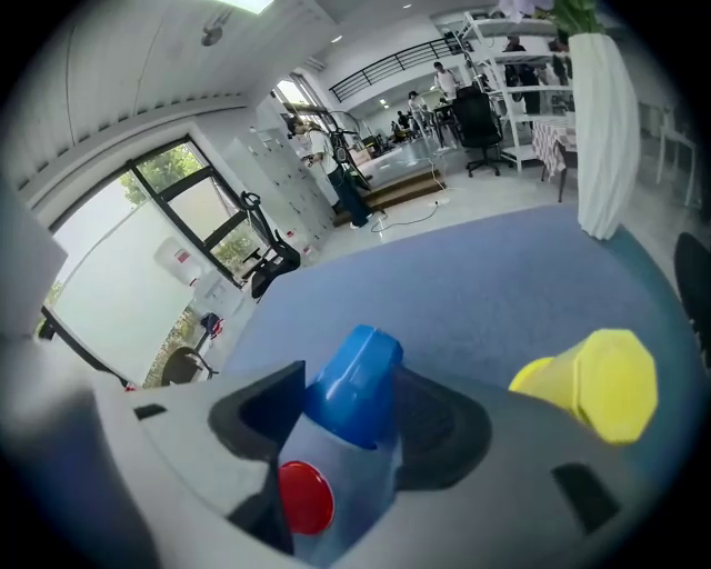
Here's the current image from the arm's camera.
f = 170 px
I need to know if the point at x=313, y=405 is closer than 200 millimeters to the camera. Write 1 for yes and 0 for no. 1
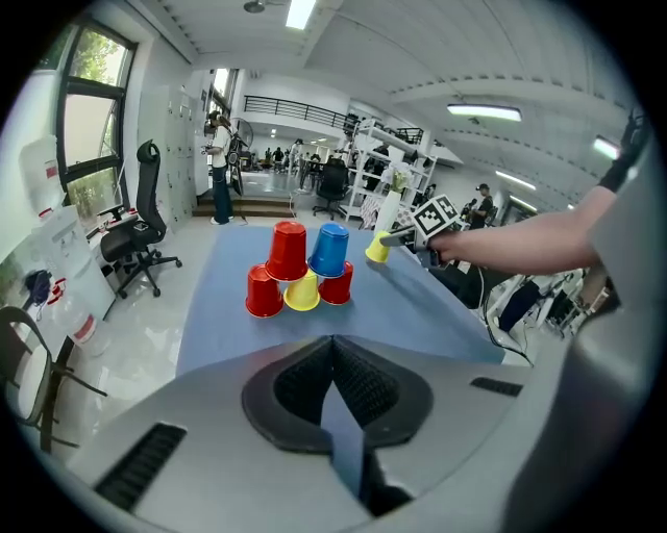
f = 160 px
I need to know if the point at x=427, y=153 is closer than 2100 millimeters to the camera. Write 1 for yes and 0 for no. 0
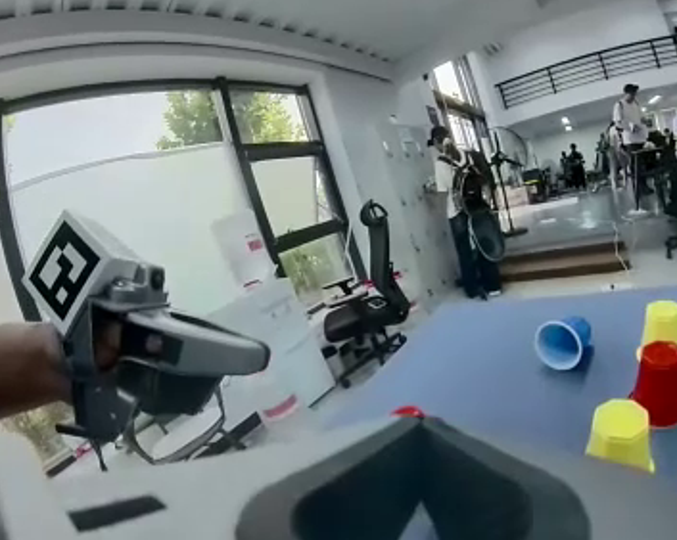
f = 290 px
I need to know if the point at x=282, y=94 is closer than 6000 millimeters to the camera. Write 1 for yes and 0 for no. 1
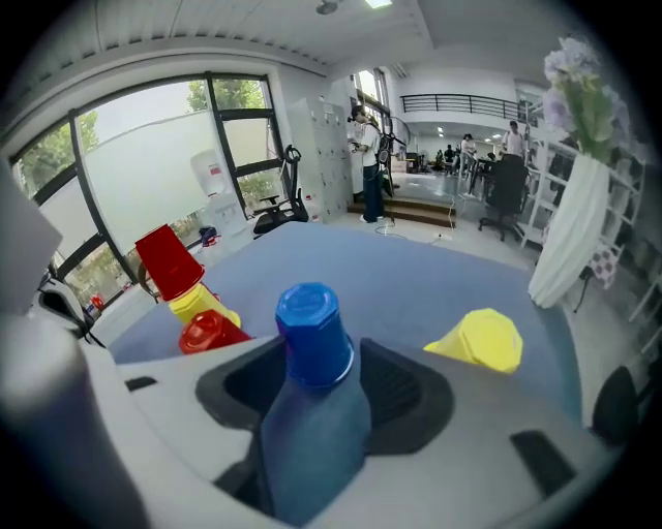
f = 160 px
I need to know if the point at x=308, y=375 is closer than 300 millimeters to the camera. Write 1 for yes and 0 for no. 1
